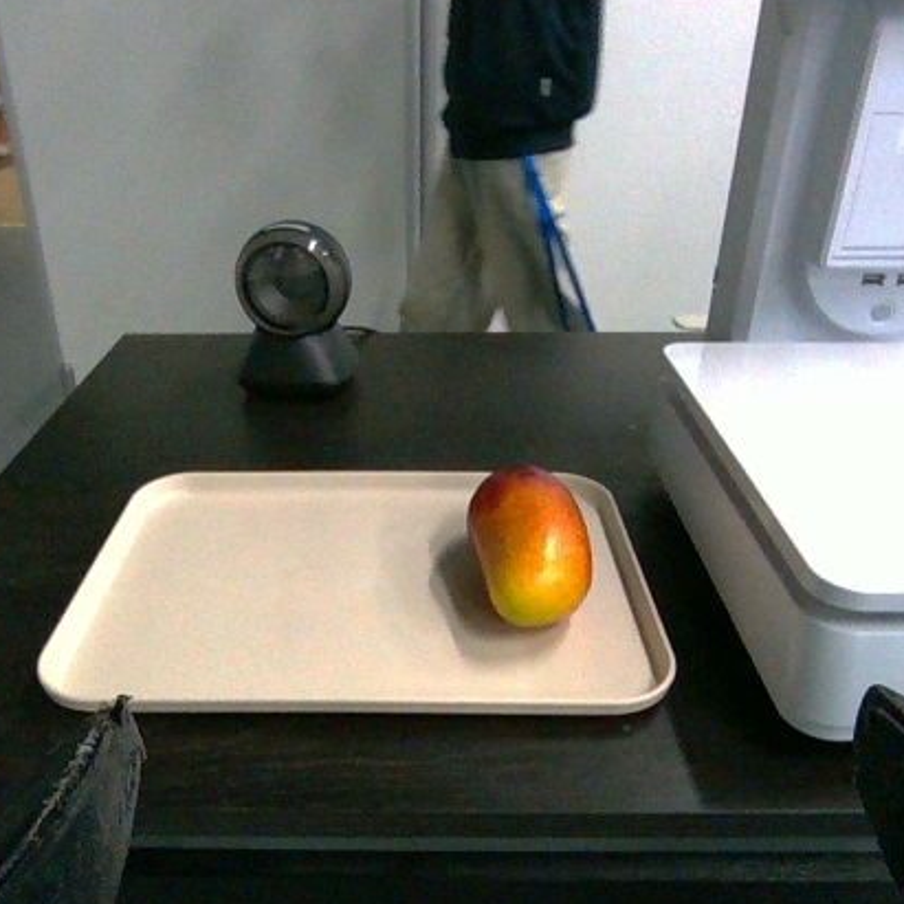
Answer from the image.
Which direction, left or right, would a camera pan that heads away from the beige tray at (265,599)?

right

Should a planner that only sees the left half of the picture be able to grasp the beige tray at (265,599)?

yes

